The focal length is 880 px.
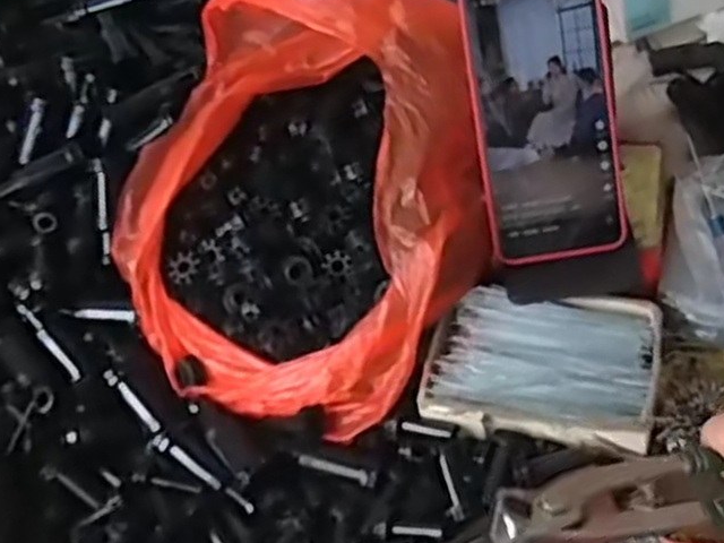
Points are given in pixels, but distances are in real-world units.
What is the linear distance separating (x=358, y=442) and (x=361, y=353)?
0.051 meters

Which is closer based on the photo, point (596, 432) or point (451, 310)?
point (596, 432)

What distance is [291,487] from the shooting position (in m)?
0.502

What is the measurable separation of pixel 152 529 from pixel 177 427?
56 millimetres

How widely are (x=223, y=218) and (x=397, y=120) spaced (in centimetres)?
13.2

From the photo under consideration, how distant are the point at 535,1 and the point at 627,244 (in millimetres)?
150

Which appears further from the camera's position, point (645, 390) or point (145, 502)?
point (145, 502)

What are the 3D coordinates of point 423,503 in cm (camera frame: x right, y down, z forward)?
(3.4, 12.0, 47.9)

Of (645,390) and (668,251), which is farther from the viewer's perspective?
(668,251)

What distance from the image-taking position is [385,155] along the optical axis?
48.4cm

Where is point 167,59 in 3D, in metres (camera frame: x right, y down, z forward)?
(-0.133, -0.150, 0.637)

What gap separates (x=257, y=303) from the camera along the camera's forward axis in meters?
0.529

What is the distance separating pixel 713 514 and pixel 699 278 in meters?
0.158

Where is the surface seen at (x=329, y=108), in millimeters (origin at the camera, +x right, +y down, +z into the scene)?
(-20, -107, 576)

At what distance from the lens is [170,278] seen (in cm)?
54.3

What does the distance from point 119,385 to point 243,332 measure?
0.074 m

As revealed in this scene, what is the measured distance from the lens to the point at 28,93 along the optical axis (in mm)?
636

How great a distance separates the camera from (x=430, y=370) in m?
0.503

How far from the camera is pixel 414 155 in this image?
481 mm

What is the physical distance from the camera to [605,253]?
1.627 feet
